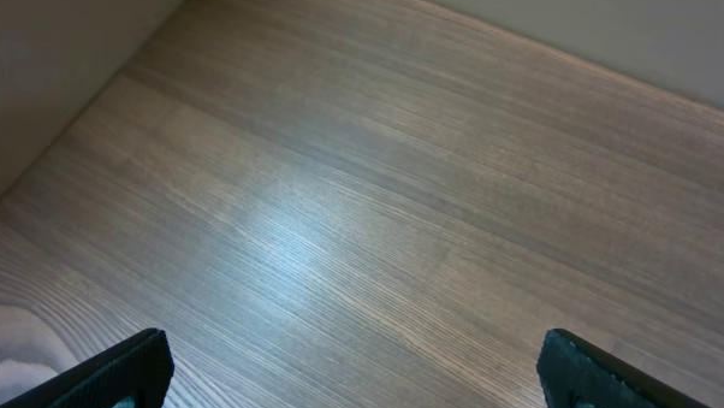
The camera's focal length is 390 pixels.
- the point at (168, 217) z-depth: 42.3 cm.
- camera depth of the point at (354, 82): 47.1 cm.
- the point at (141, 389)-to-point at (177, 365) depth gap: 28.3 cm.
- the point at (409, 376) depth estimate: 34.7 cm.
